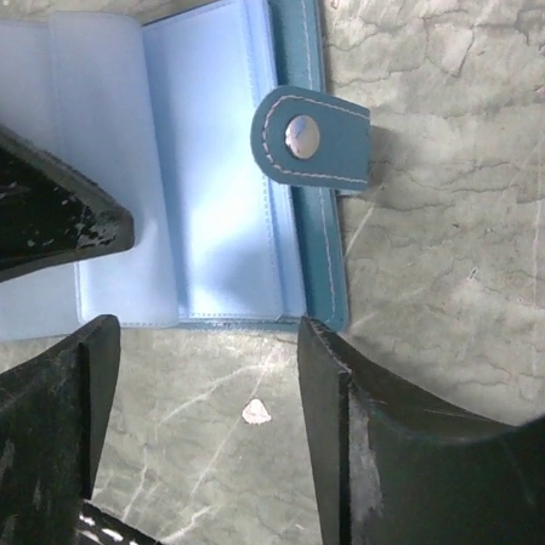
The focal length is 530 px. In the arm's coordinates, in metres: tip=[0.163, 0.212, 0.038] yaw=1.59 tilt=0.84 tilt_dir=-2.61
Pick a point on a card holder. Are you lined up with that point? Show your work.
Card holder: at (166, 86)
Where the gripper would land if lowered straight down: (242, 315)
Gap right in the picture ~ -0.026 m
Gap up in the picture ~ 0.072 m
Picture right, in the arm's axes = (cos(yaw), sin(yaw)) = (cos(1.59), sin(1.59)) = (-0.019, 1.000)
Picture up, in the arm's axes = (-sin(yaw), cos(yaw)) = (-1.000, -0.019)
Move = gap right * picture right + gap up * picture up = -0.026 * (-0.019, 1.000) + 0.072 * (-1.000, -0.019) = (-0.072, -0.027) m
Target = tip + move = (0.163, 0.212) + (-0.072, -0.027) = (0.091, 0.185) m
Distance to move = sqrt((-0.072)**2 + (-0.027)**2) = 0.077 m
Lined up (within 0.02 m)? 0.077 >= 0.02, so no
